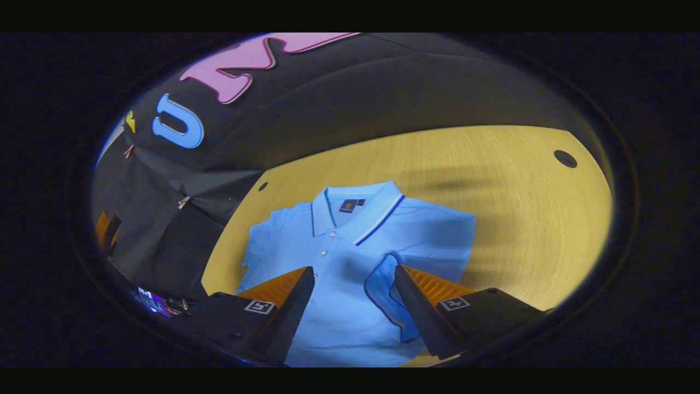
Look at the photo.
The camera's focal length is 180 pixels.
Please compute the straight-line distance between pixel (x=454, y=169) and the shirt near (x=339, y=307). -> approximately 26.3 cm
Depth estimate for the shirt near (x=339, y=307), please. -> approximately 18.5 cm
What's the distance to pixel (x=288, y=306) from the camera position? -> approximately 9.1 cm
Find the distance between pixel (x=477, y=108) and the camera. -> approximately 22.0 cm
Pixel (x=454, y=169) and pixel (x=211, y=216): which of them is farther from the lens? -> pixel (x=211, y=216)
Figure out the depth difference between pixel (x=222, y=144) and the closer pixel (x=402, y=110) -> approximately 15.8 cm
how far pixel (x=402, y=110) from pixel (x=222, y=144) -> approximately 55.4 cm
